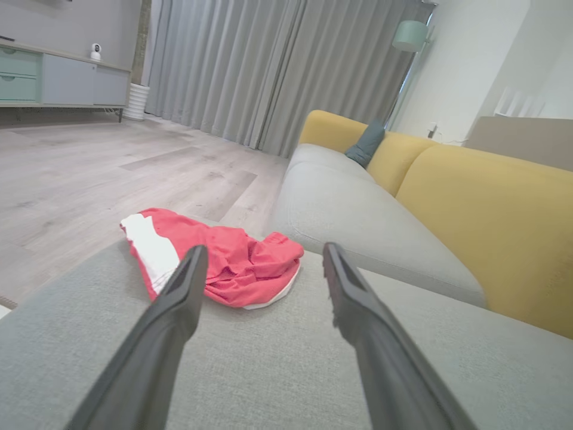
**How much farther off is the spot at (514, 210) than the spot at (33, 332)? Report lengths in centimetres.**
61

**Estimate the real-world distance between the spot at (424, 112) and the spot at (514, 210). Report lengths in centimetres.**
209

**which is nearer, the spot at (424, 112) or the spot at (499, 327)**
spot at (499, 327)

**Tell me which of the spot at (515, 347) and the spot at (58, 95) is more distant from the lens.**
spot at (58, 95)

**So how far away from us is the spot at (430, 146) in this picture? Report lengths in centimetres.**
171

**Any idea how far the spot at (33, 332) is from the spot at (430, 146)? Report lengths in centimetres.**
186

